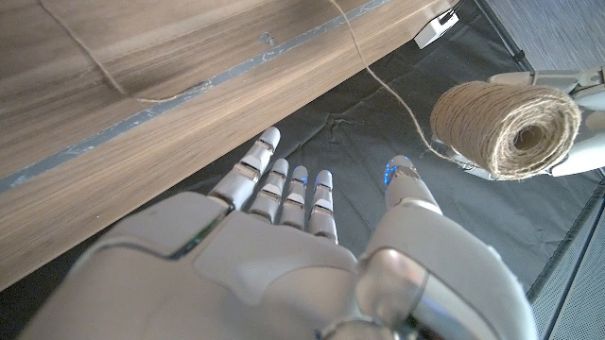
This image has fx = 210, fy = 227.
- what depth is point column 314, row 143 at
(in millimetres) Just the number.
= 551
- How much deeper does point column 524, row 29 sit in the image than point column 340, row 49? (in millimetres) Just the number.
= 1095
- Which sits closer to the camera, point column 408, row 98 or point column 506, row 103, in this frame?
= point column 506, row 103
- What depth would a depth sensor at the camera report for point column 491, row 125? (in millimetres) Just the number.
= 165
- Quick one: depth of point column 108, row 45? (in millimetres) Just the number.
= 142
- Work out how far point column 314, row 143 is from point column 340, row 49. (in millimetres) Just the number.
= 210
